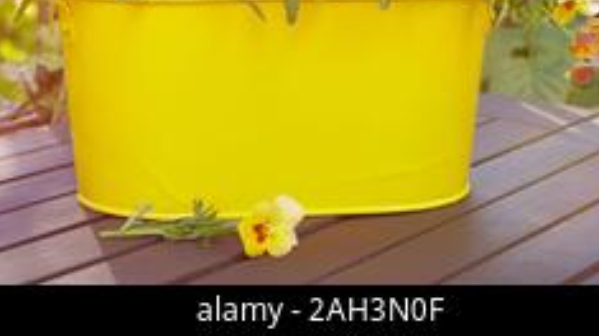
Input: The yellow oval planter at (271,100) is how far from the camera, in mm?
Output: 1572 mm
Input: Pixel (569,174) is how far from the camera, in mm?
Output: 1719 mm
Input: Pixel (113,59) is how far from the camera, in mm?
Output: 1581 mm
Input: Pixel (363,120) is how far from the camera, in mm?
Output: 1589 mm
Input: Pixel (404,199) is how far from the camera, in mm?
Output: 1613 mm
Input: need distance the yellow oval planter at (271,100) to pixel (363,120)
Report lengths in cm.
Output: 6.0 cm
